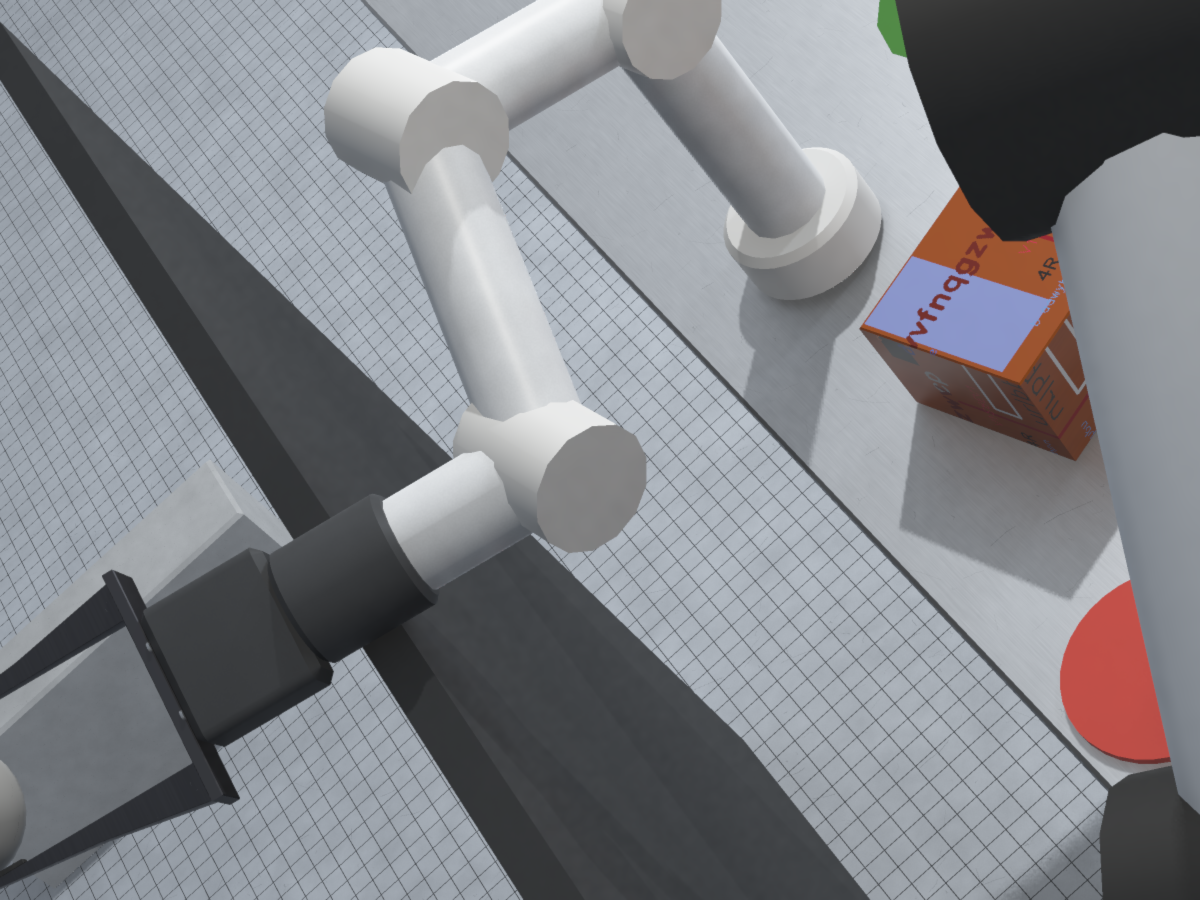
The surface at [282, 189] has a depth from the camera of 311 cm.
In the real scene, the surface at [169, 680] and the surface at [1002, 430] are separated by 39 cm, point to point.
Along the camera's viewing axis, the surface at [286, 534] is 261 cm out.
